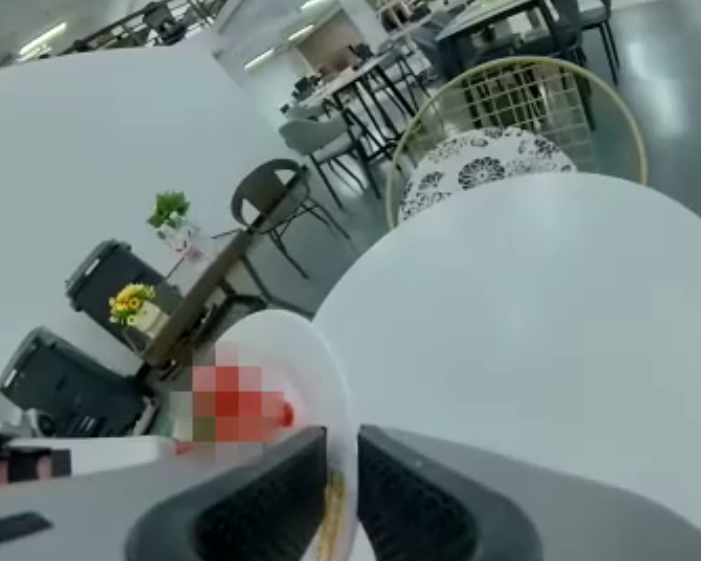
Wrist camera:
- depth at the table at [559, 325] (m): 0.25
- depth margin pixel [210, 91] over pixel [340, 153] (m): 0.88
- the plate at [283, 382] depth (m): 0.14
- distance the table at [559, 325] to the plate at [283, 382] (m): 0.25
